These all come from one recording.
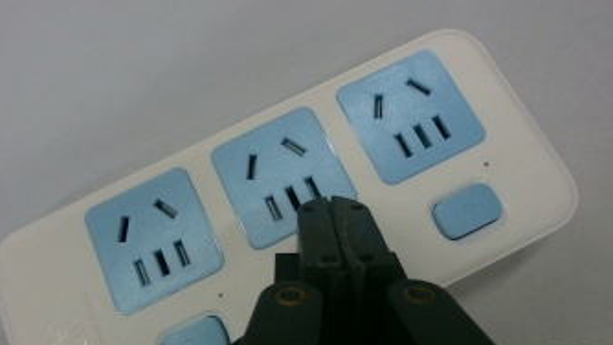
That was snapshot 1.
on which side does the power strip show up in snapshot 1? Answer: left
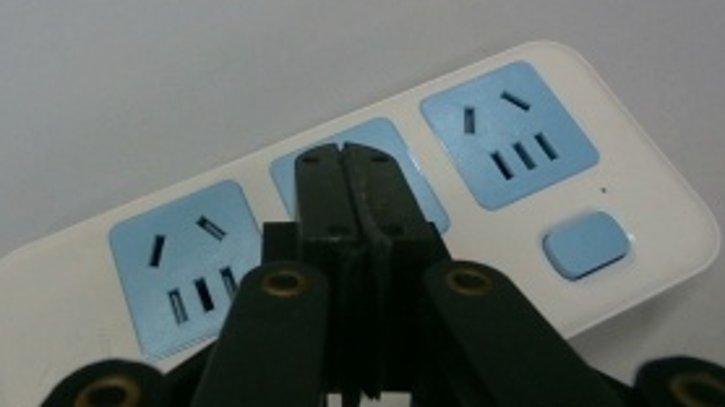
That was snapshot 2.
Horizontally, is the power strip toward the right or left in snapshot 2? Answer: right
